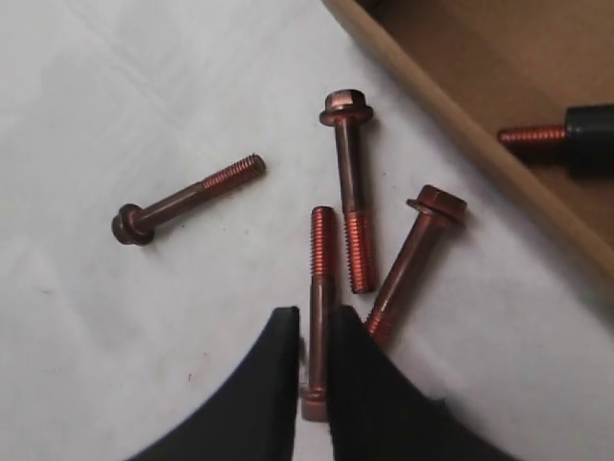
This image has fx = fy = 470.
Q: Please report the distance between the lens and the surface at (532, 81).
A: 14.6 centimetres
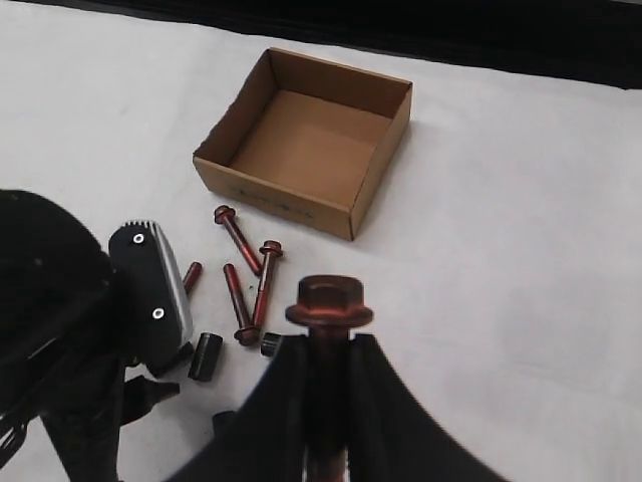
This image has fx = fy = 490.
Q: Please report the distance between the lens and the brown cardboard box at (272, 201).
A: 41.7 centimetres
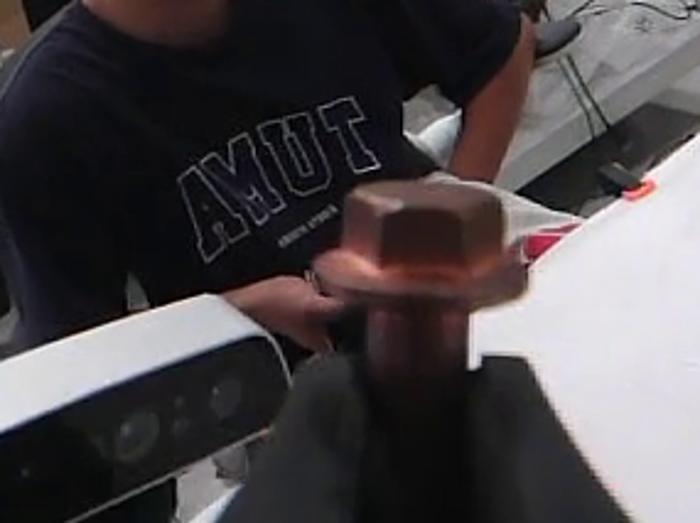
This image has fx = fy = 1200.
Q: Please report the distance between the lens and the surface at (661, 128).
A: 239.7 centimetres
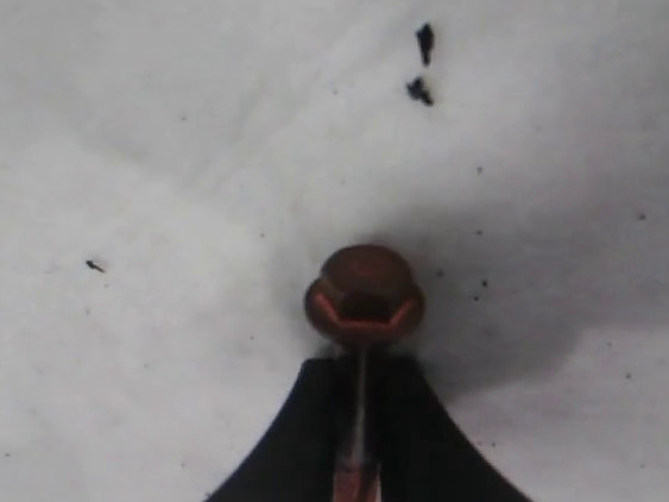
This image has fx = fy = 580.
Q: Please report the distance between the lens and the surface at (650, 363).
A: 9.7 centimetres
